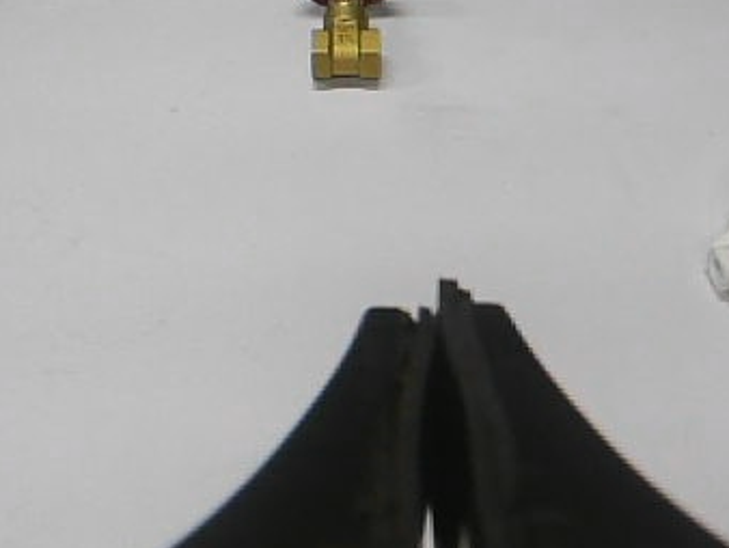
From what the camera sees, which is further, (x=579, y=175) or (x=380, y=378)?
(x=579, y=175)

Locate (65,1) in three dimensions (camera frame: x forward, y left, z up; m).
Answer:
(0.565, 0.160, 0.146)

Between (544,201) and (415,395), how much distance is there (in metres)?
0.37

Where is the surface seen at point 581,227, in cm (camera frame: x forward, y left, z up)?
(45.6, -9.4, 2.0)

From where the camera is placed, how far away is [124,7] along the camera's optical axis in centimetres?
56.1

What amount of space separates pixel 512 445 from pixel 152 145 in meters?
0.42

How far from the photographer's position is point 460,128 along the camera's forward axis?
49.8 cm

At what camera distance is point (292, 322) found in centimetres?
42.7

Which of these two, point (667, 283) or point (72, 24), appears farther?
point (72, 24)

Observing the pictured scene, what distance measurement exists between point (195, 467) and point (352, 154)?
0.17 metres

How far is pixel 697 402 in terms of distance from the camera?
1.311ft

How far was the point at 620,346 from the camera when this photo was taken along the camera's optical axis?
0.42 metres

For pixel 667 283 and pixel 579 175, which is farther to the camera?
pixel 579 175

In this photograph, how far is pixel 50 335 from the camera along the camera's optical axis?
16.74 inches

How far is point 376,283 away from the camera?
43.9 centimetres

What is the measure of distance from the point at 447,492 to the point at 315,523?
0.116 feet

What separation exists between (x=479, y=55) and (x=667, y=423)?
223mm

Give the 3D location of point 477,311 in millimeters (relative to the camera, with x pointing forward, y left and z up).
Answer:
(122, -13, -4)

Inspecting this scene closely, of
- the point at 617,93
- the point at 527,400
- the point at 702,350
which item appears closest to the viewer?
the point at 527,400

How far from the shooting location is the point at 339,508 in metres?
0.08

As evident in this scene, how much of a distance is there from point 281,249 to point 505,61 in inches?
6.45

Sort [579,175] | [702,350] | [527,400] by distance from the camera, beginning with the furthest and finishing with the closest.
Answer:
[579,175], [702,350], [527,400]

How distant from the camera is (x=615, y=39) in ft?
1.77
